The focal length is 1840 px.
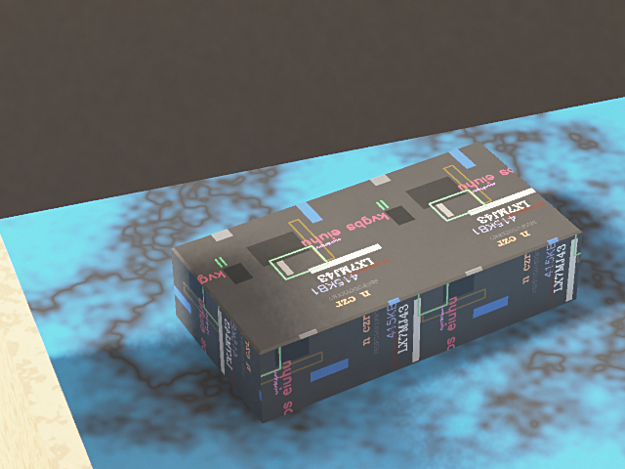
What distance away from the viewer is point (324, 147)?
3.487 feet

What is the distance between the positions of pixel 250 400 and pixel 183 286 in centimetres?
5.3

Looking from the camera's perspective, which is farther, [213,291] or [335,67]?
[335,67]

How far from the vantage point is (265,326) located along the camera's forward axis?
623 mm

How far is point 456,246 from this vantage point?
0.657m

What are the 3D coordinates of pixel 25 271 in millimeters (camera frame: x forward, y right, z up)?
(702, -110, -14)

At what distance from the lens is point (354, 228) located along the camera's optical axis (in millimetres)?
667

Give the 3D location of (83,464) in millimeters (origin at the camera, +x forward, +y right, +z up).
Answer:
(448, -56, -56)

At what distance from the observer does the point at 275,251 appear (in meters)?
0.656

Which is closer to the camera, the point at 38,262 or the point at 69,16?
the point at 38,262

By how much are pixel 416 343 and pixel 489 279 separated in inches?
1.36

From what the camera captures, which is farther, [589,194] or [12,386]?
[589,194]

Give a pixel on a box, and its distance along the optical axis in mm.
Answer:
[373,277], 643 mm

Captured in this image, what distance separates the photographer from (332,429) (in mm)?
630

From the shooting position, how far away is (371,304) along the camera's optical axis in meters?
0.632

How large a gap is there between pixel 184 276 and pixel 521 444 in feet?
0.439

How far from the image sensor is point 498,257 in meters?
0.652

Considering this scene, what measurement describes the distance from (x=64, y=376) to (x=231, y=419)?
0.065m
